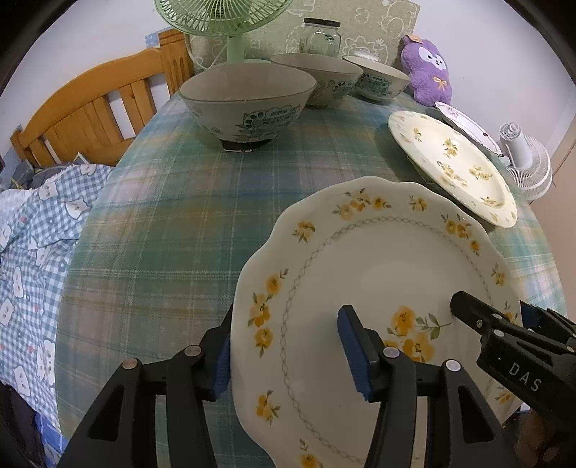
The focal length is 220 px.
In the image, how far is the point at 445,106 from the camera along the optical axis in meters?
0.32

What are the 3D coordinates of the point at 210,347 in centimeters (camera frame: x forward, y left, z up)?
(7.9, 3.2, -3.9)

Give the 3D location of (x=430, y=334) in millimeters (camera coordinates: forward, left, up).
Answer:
(120, -94, -56)

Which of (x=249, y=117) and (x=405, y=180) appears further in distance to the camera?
(x=405, y=180)

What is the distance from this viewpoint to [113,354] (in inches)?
4.05

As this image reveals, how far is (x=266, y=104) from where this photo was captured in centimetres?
13.4

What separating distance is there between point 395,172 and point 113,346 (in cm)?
29.5

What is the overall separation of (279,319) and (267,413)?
0.05 metres

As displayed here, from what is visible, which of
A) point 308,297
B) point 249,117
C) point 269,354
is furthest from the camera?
point 249,117

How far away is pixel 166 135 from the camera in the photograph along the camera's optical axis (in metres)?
0.22

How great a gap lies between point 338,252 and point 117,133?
2.580 ft

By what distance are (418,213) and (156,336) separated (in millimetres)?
205

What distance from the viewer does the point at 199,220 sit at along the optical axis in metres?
0.16

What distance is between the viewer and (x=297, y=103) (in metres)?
0.15

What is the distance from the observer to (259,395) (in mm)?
81

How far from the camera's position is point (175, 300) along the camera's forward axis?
128 mm

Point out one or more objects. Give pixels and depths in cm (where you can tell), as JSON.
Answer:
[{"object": "glass jar", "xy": [322, 36]}, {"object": "purple plush toy", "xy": [428, 72]}, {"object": "scalloped cream plate", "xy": [378, 259], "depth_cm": 14.1}, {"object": "wooden headboard", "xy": [90, 115]}, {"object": "plaid-covered table", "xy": [162, 234], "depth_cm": 15.1}]

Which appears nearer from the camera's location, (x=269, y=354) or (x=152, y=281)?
(x=269, y=354)
